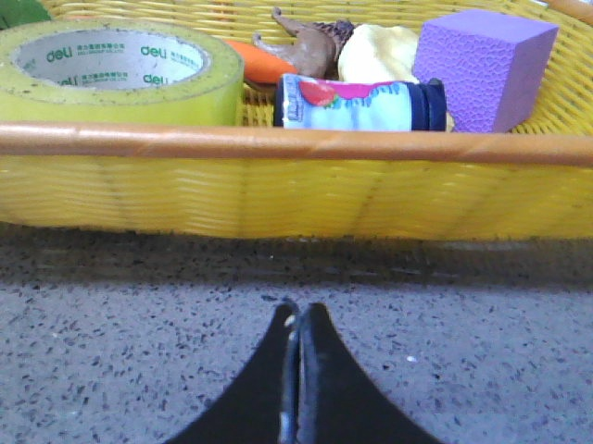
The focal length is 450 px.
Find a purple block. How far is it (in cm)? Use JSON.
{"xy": [488, 55], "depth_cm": 25.3}
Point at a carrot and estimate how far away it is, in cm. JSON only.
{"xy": [264, 68], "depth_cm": 28.3}
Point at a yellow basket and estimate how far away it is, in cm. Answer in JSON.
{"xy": [254, 179], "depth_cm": 15.1}
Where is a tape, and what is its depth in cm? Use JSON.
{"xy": [85, 69], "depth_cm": 23.6}
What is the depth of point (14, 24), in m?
0.264
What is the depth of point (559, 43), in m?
0.308
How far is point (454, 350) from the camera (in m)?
0.169
